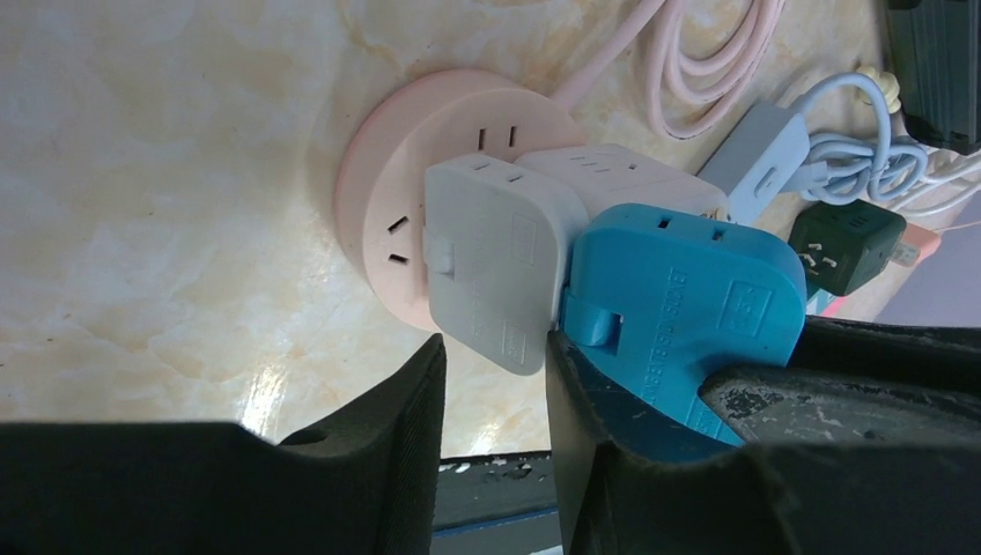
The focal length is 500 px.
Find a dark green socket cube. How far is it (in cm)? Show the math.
Location: (846, 236)
Endpoints: (796, 219), (885, 264)
Span in the image = sqrt((885 - 796)^2 + (264 - 219)^2) = 100 px
Actual span ≈ 7.5 cm
Distance from the camera = focal length * actual span / span in the image = 500 * 7.5 / 100 = 37.5 cm
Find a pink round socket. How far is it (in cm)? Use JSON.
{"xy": [461, 112], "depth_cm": 16.1}
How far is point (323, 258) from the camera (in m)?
0.194
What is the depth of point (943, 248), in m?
0.709
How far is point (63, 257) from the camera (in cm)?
14.7
